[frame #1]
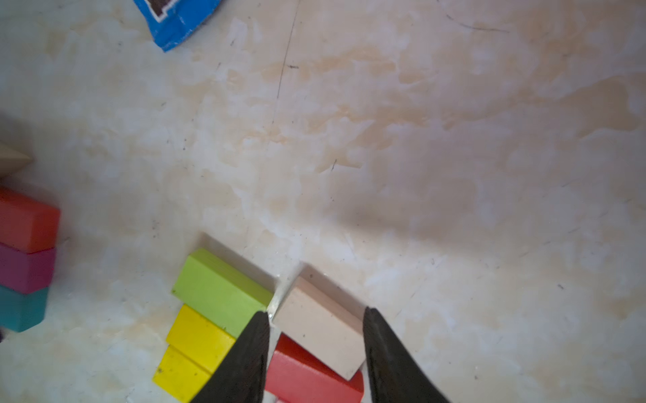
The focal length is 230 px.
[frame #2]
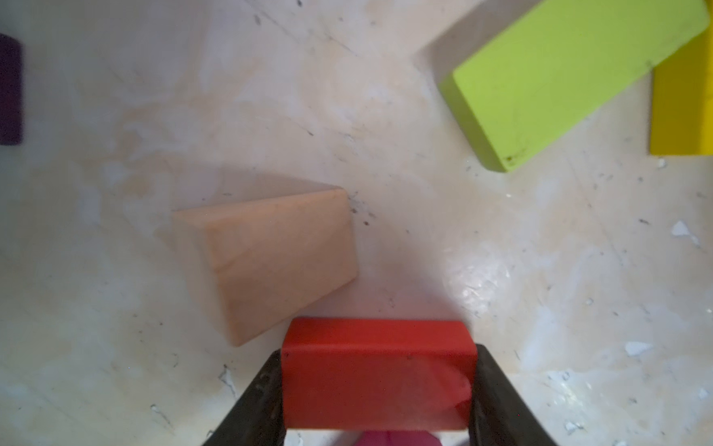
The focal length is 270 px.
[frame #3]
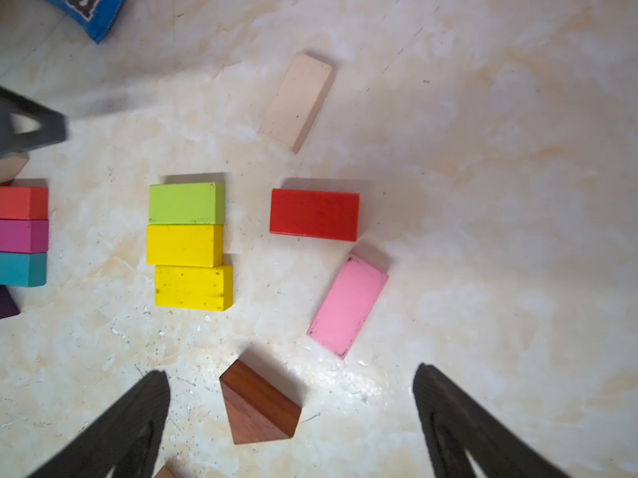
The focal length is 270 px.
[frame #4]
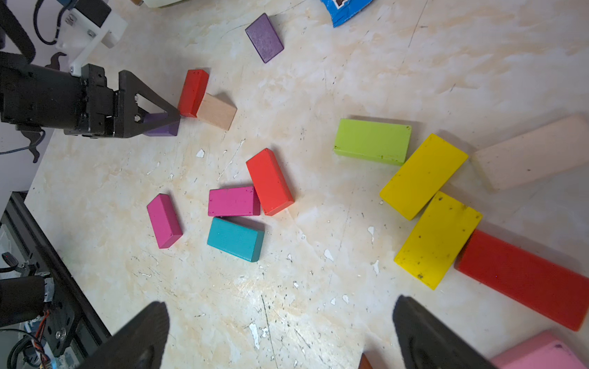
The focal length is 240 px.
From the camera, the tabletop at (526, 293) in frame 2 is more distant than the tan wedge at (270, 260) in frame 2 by 2.2 cm.
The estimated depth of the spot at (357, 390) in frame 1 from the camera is 14.3 cm.
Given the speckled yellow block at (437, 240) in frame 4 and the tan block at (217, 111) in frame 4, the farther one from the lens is the tan block.
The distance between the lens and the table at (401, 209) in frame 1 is 14.5 cm.
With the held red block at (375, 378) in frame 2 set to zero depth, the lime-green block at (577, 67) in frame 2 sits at -2.1 cm.
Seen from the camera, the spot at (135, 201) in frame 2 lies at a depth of 9.1 cm.
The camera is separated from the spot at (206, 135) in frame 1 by 15.5 cm.
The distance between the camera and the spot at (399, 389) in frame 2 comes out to 8.5 cm.
